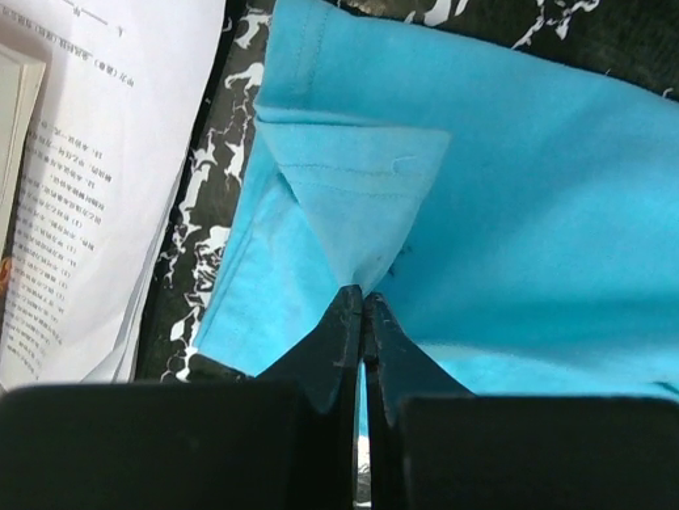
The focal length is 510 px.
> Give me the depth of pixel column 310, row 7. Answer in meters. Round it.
0.19 meters
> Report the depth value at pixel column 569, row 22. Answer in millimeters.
176 millimeters
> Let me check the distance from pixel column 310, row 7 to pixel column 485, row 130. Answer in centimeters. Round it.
8 centimeters
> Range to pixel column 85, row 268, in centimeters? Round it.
27 centimeters
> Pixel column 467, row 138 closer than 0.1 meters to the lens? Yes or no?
no
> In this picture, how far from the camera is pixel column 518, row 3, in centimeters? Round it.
18 centimeters
